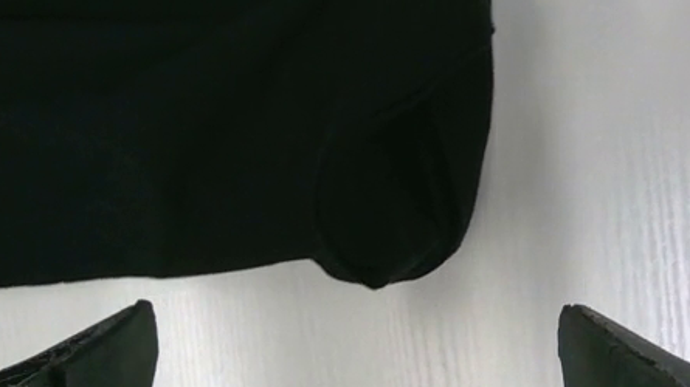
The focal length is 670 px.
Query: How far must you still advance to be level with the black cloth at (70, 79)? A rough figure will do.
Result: 0.16 m forward.
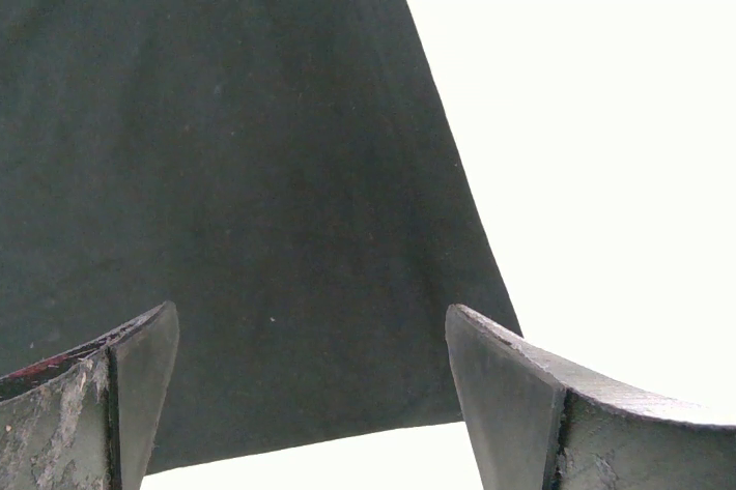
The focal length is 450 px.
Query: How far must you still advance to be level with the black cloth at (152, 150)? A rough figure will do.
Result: 0.12 m forward.
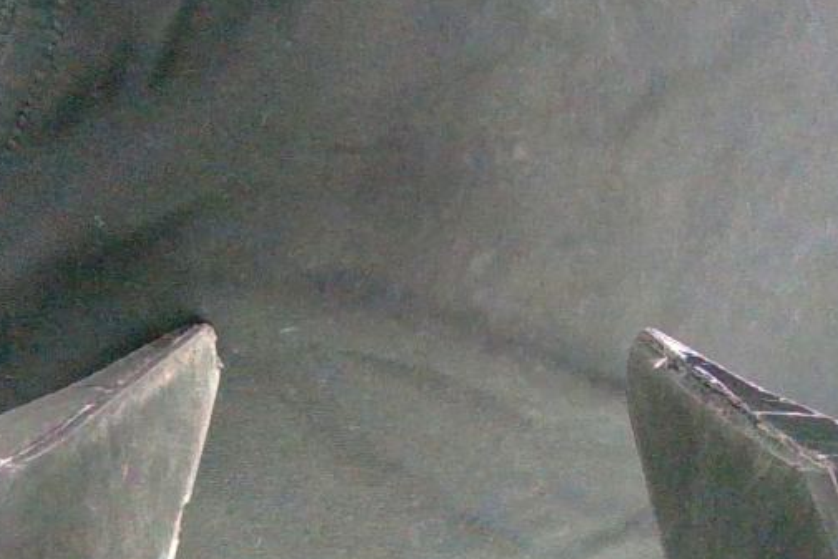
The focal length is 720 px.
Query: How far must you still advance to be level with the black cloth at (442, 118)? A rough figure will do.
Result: 0.05 m forward.
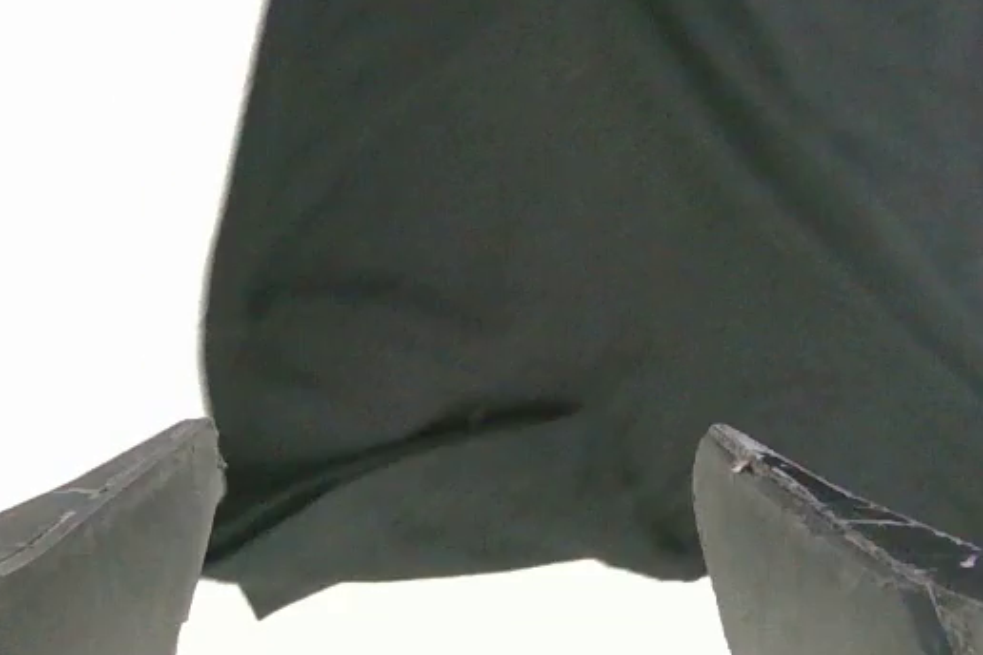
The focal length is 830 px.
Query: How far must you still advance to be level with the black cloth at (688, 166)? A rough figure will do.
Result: 0.18 m forward.
